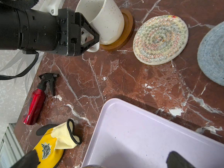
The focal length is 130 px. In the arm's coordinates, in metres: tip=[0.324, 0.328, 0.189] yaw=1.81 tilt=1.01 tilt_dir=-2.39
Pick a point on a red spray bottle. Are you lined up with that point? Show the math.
Red spray bottle: at (35, 103)
Spot straight below the gripper: (161, 143)
Error right in the image ≈ -0.383 m
Error up in the image ≈ 0.109 m
Image right, in the arm's axes = (cos(yaw), sin(yaw)) = (cos(1.81), sin(1.81)) = (-0.237, 0.972)
Image up, in the arm's axes = (-sin(yaw), cos(yaw)) = (-0.972, -0.237)
Move = error right · image right + error up · image up = -0.383 · (-0.237, 0.972) + 0.109 · (-0.972, -0.237) = (-0.015, -0.398) m
Target = tip + move = (0.324, 0.328) + (-0.015, -0.398) = (0.309, -0.070) m
Distance to move = √((-0.015)² + (-0.398)²) = 0.398 m
Lined up (within 0.02 m)? 0.398 ≥ 0.02, so no
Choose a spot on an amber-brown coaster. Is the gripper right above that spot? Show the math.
Amber-brown coaster: at (127, 29)
Spot straight below the gripper: (161, 143)
Error right in the image ≈ -0.034 m
Error up in the image ≈ 0.235 m
Image right, in the arm's axes = (cos(yaw), sin(yaw)) = (cos(1.81), sin(1.81)) = (-0.237, 0.972)
Image up, in the arm's axes = (-sin(yaw), cos(yaw)) = (-0.972, -0.237)
Move = error right · image right + error up · image up = -0.034 · (-0.237, 0.972) + 0.235 · (-0.972, -0.237) = (-0.220, -0.089) m
Target = tip + move = (0.324, 0.328) + (-0.220, -0.089) = (0.104, 0.239) m
Distance to move = √((-0.220)² + (-0.089)²) = 0.237 m
Lined up (within 0.02 m)? 0.237 ≥ 0.02, so no
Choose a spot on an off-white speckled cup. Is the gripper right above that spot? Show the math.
Off-white speckled cup: at (100, 15)
Spot straight below the gripper: (161, 143)
Error right in the image ≈ -0.052 m
Error up in the image ≈ 0.217 m
Image right, in the arm's axes = (cos(yaw), sin(yaw)) = (cos(1.81), sin(1.81)) = (-0.237, 0.972)
Image up, in the arm's axes = (-sin(yaw), cos(yaw)) = (-0.972, -0.237)
Move = error right · image right + error up · image up = -0.052 · (-0.237, 0.972) + 0.217 · (-0.972, -0.237) = (-0.199, -0.102) m
Target = tip + move = (0.324, 0.328) + (-0.199, -0.102) = (0.125, 0.226) m
Distance to move = √((-0.199)² + (-0.102)²) = 0.224 m
Lined up (within 0.02 m)? 0.224 ≥ 0.02, so no
